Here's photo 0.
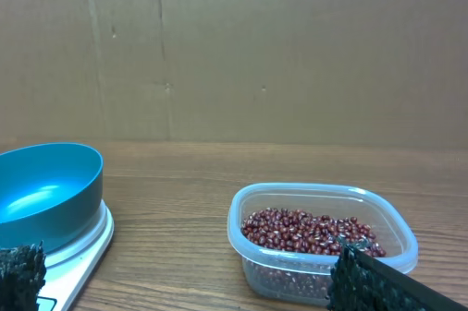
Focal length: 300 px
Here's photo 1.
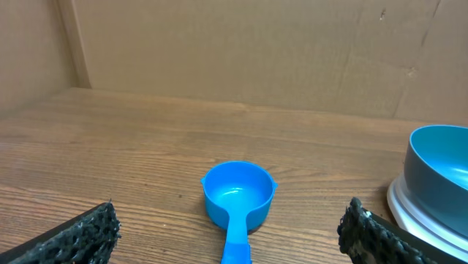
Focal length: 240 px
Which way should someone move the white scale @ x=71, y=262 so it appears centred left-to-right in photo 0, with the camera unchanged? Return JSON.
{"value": "right"}
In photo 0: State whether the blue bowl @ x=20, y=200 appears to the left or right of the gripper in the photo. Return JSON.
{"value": "left"}
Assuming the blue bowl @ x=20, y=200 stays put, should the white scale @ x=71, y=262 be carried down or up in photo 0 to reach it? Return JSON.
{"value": "up"}
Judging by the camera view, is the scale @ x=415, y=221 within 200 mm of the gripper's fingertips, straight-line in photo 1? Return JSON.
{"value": false}
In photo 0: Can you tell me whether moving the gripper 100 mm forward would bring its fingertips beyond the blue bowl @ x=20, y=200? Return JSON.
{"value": false}
